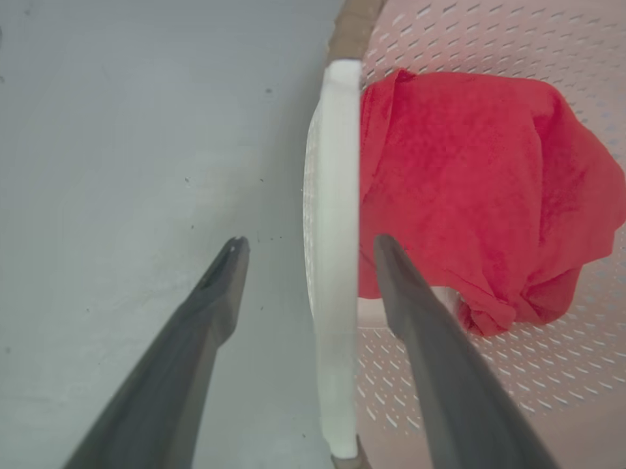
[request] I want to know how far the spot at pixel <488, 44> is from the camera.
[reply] 19.3 cm
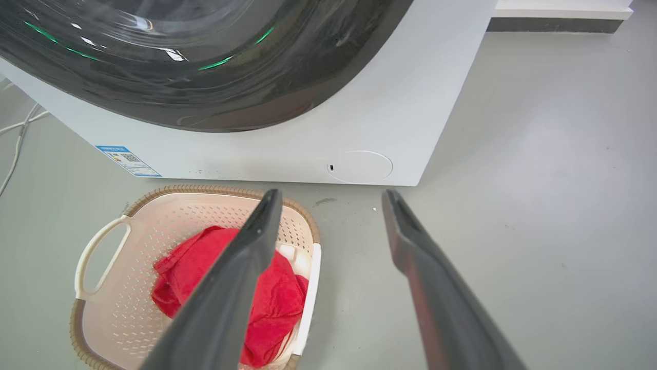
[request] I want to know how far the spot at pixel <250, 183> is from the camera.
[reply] 54.2 cm
